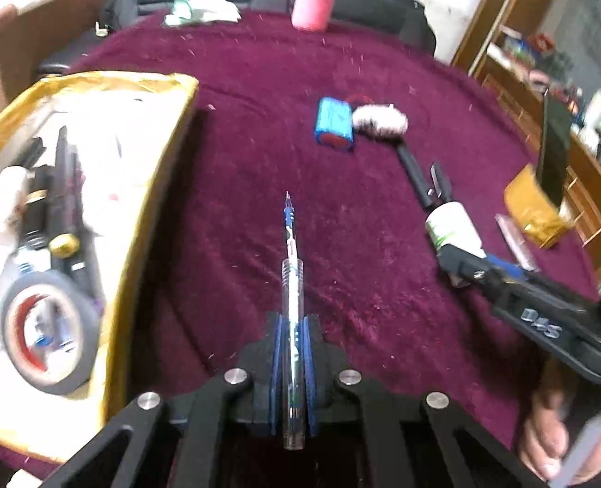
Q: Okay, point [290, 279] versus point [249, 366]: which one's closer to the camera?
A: Out of point [290, 279] and point [249, 366], closest to the camera is point [249, 366].
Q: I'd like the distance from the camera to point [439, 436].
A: Point [439, 436] lies at roughly 0.050 metres from the camera.
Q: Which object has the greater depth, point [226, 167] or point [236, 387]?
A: From the camera's viewpoint, the farther of point [226, 167] and point [236, 387] is point [226, 167].
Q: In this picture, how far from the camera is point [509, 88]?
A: The camera sees point [509, 88] at a depth of 0.883 metres.
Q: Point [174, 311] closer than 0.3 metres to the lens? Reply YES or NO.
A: YES
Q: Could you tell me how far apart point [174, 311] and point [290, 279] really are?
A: The segment joining point [174, 311] and point [290, 279] has a length of 0.067 metres.
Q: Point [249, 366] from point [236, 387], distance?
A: Going straight from point [249, 366] to point [236, 387] covers 0.012 metres.
